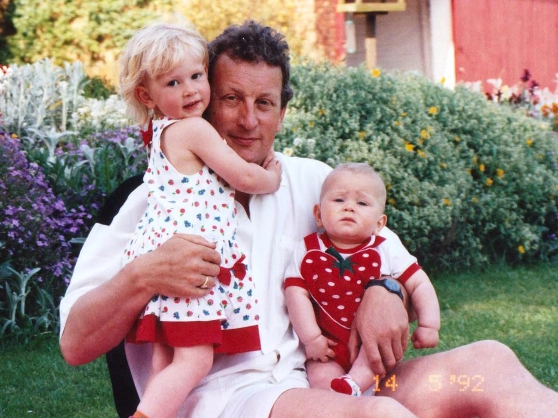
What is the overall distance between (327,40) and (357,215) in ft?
28.5

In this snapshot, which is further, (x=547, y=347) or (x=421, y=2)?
(x=421, y=2)

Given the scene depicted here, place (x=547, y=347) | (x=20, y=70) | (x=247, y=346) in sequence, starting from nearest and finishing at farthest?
1. (x=247, y=346)
2. (x=547, y=347)
3. (x=20, y=70)

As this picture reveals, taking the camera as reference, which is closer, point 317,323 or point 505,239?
point 317,323

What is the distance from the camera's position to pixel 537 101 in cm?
922

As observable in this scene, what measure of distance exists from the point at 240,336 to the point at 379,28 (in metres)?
11.1

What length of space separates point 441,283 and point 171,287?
454cm

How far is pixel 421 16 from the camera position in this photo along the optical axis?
42.4 ft

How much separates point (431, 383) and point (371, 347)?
0.21 m

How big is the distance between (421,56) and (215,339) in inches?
446

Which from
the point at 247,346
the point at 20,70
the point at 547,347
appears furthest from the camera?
the point at 20,70

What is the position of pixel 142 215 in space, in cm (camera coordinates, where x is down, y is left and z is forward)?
(2, 42, 254)

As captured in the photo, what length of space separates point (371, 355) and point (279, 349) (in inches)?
10.9

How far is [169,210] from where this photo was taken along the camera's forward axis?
7.83 feet

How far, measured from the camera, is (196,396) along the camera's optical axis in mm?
2375

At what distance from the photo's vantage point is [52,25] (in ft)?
41.4

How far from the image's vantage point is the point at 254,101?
104 inches

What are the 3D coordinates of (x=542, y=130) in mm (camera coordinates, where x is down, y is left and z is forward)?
(-742, -2479, 7747)

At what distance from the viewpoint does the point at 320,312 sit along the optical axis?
2492 mm

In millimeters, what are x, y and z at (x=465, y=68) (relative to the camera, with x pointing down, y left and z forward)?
(-2139, -2845, 12528)

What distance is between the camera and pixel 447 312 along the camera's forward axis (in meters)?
5.75

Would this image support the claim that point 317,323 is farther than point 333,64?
No

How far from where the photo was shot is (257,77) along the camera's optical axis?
8.61 feet
